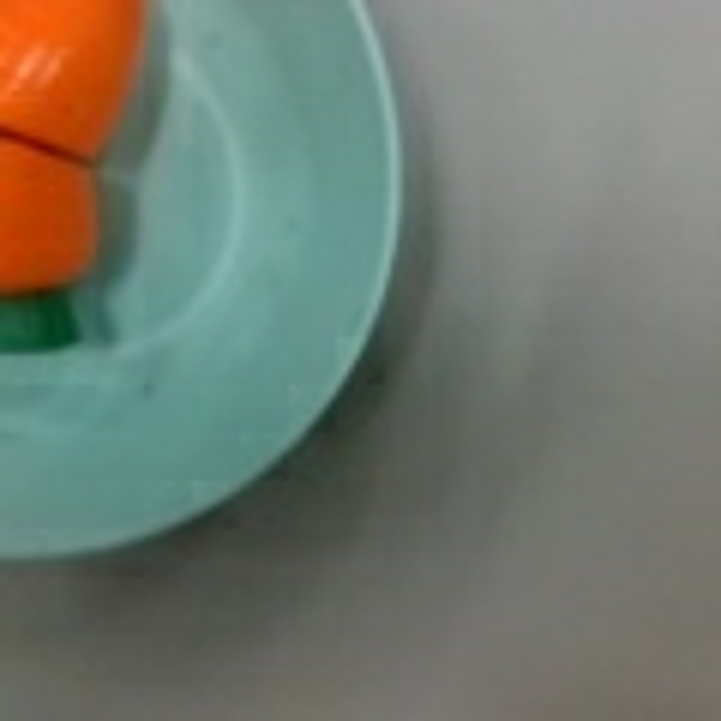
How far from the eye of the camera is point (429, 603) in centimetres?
21.8

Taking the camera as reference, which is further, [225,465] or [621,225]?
[621,225]

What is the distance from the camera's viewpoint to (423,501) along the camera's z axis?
0.21 m

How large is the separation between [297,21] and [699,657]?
0.17 meters

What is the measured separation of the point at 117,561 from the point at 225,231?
0.263ft

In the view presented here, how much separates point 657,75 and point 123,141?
4.58 inches

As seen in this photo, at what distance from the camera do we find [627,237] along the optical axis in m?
0.21

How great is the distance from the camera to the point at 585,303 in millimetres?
209

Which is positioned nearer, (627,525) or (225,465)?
(225,465)

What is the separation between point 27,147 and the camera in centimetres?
16.2

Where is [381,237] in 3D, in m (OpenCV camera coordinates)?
(-0.001, -0.026, 0.159)

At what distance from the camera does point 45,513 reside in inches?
6.61

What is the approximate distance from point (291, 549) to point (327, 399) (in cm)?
6.7

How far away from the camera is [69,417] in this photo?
0.19 m

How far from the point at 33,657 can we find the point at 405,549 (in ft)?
0.29

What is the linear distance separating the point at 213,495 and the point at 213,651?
0.07 metres

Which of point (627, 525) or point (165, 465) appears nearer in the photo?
point (165, 465)

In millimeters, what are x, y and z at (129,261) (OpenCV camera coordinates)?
(-56, -27, 196)

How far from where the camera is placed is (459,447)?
0.21 metres

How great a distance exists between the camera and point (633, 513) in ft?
0.71

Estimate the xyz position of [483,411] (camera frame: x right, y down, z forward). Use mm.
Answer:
(22, 5, 211)
